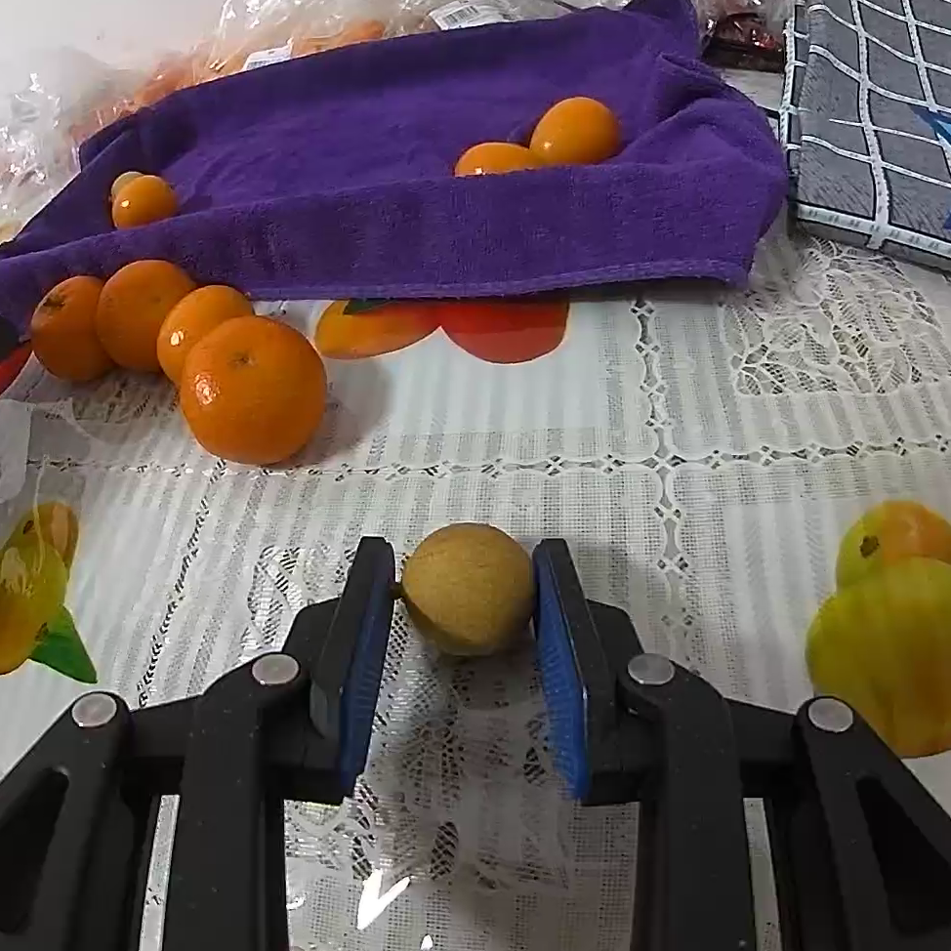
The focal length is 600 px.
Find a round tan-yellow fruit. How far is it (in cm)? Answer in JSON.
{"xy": [469, 592], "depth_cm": 10.4}
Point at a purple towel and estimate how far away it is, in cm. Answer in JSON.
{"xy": [311, 178], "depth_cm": 27.0}
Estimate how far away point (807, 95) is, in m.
0.214
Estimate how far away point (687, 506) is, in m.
0.131
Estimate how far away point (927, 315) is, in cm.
14.9
